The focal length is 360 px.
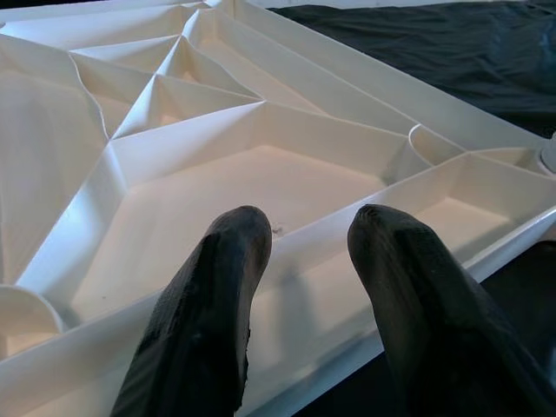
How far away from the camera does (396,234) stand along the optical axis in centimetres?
7.5

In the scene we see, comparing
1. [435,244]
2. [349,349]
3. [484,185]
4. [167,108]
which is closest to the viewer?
[435,244]

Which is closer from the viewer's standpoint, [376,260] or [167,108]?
[376,260]

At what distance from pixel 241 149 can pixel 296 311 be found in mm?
115

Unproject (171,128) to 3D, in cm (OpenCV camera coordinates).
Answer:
(-5.7, -4.2, 18.7)

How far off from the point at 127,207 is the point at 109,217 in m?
0.012

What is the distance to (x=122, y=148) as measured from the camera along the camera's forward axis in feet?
0.596

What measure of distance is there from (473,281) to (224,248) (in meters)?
0.049

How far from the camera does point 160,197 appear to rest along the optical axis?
0.610ft

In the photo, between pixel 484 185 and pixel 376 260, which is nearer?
pixel 376 260

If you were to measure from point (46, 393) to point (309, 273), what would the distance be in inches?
3.84

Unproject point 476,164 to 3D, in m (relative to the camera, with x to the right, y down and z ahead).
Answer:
(0.098, -0.021, 0.176)

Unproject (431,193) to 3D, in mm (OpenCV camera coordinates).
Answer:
(75, -7, 175)

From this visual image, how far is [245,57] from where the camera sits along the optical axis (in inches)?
12.94

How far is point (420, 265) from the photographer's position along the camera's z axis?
2.62 inches

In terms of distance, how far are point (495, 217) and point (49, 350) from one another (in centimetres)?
19.4

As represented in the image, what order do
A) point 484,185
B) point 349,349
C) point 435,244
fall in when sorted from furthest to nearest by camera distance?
1. point 484,185
2. point 349,349
3. point 435,244

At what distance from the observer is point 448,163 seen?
170mm

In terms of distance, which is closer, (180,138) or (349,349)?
(349,349)

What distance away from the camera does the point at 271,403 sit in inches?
4.30

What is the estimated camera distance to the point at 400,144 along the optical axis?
192 mm

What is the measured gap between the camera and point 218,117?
0.200 meters

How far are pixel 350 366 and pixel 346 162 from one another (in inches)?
4.61
